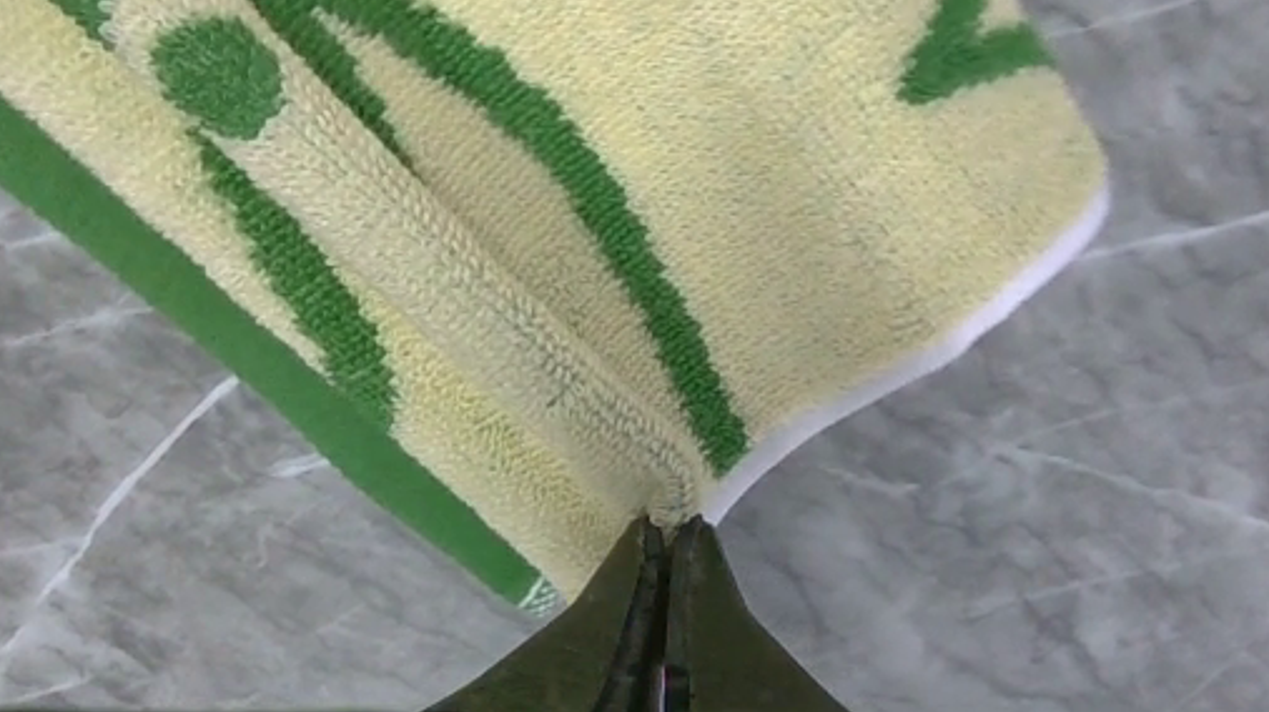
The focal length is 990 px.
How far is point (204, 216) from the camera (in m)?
0.122
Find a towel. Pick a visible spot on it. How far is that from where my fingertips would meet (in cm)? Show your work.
Where the fingertips would meet: at (670, 544), depth: about 14.9 cm
Towel: at (573, 161), depth: about 13.7 cm
Ahead = object depth - fingertip depth = 13.7 - 14.9 = -1.2 cm
Right of the fingertips: about -1.3 cm
Down from the fingertips: about -5.5 cm
Straight-line distance = sqrt(ahead^2 + right^2 + down^2) = sqrt((-1.2)^2 + (-1.3)^2 + (-5.5)^2) = 5.8 cm
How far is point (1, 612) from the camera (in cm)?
18.5
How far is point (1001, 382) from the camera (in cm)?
18.6
